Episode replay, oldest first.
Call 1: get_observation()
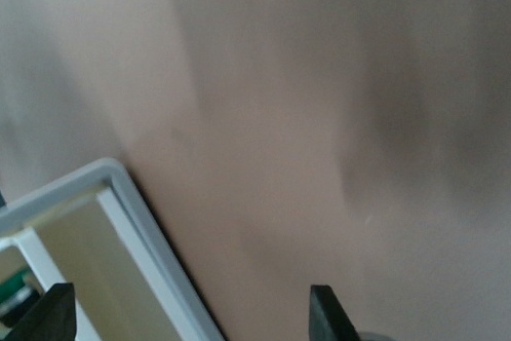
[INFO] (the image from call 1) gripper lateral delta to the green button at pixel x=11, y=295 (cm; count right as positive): -13.2
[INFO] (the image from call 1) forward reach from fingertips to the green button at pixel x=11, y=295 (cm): 10.5
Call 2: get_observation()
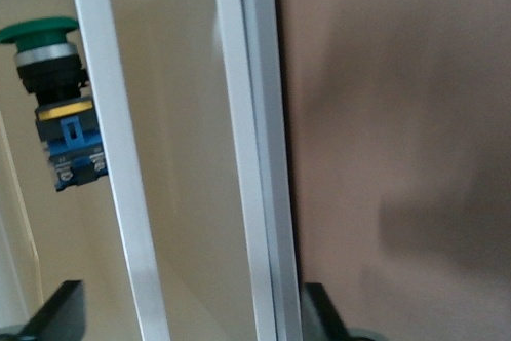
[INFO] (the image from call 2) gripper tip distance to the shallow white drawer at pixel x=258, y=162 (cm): 7.9
